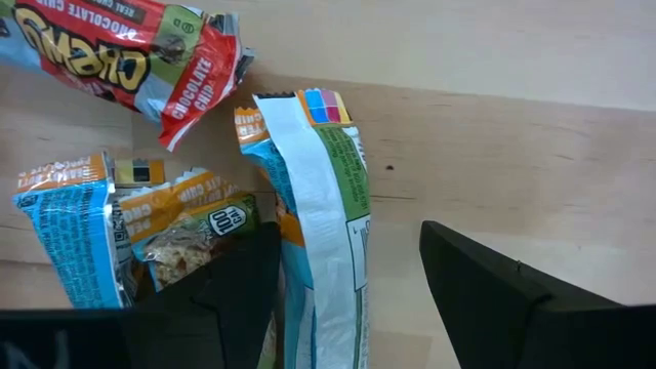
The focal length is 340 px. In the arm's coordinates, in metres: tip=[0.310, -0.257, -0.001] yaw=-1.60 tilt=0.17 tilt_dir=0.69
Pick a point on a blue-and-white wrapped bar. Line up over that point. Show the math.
Blue-and-white wrapped bar: pixel (323, 236)
Going straight down, the gripper lands at: (358, 239)
Gap right in the image ≈ -0.009 m
Gap up in the image ≈ 0.010 m
Image right, in the arm's axes = (cos(yaw), sin(yaw)) = (cos(-1.60), sin(-1.60)) = (-0.029, -1.000)
Image up, in the arm's axes = (-sin(yaw), cos(yaw)) = (1.000, -0.029)
Move = gap right × image right + gap up × image up = -0.009 × (-0.029, -1.000) + 0.010 × (1.000, -0.029) = (0.010, 0.009) m
New position = tip + move = (0.310, -0.257) + (0.010, 0.009) = (0.320, -0.248) m
Distance to move = √(0.010² + 0.009²) = 0.013 m
Lined up before the move (within 0.02 m)? 0.013 < 0.02, so yes
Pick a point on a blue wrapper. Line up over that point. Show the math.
Blue wrapper: pixel (77, 231)
Going straight down, the gripper lands at: (358, 239)
Gap right in the image ≈ -0.081 m
Gap up in the image ≈ 0.007 m
Image right, in the arm's axes = (cos(yaw), sin(yaw)) = (cos(-1.60), sin(-1.60)) = (-0.029, -1.000)
Image up, in the arm's axes = (-sin(yaw), cos(yaw)) = (1.000, -0.029)
Move = gap right × image right + gap up × image up = -0.081 × (-0.029, -1.000) + 0.007 × (1.000, -0.029) = (0.009, 0.081) m
New position = tip + move = (0.310, -0.257) + (0.009, 0.081) = (0.319, -0.176) m
Distance to move = √(0.009² + 0.081²) = 0.081 m
Lined up before the move (within 0.02 m)? 0.081 ≥ 0.02, so no
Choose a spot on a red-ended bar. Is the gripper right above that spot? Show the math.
Red-ended bar: pixel (134, 51)
Going straight down, the gripper lands at: (358, 239)
Gap right in the image ≈ -0.055 m
Gap up in the image ≈ 0.055 m
Image right, in the arm's axes = (cos(yaw), sin(yaw)) = (cos(-1.60), sin(-1.60)) = (-0.029, -1.000)
Image up, in the arm's axes = (-sin(yaw), cos(yaw)) = (1.000, -0.029)
Move = gap right × image right + gap up × image up = -0.055 × (-0.029, -1.000) + 0.055 × (1.000, -0.029) = (0.057, 0.053) m
New position = tip + move = (0.310, -0.257) + (0.057, 0.053) = (0.367, -0.204) m
Distance to move = √(0.057² + 0.053²) = 0.078 m
Lined up (within 0.02 m)? 0.078 ≥ 0.02, so no
